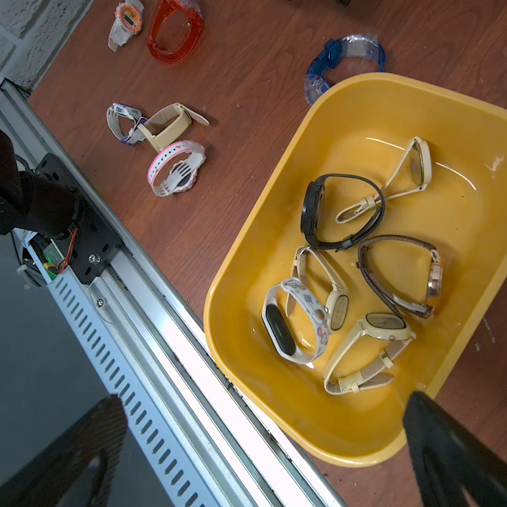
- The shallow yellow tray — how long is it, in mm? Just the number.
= 242
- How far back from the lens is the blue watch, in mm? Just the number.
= 281
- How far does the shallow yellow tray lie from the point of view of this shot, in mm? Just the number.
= 231
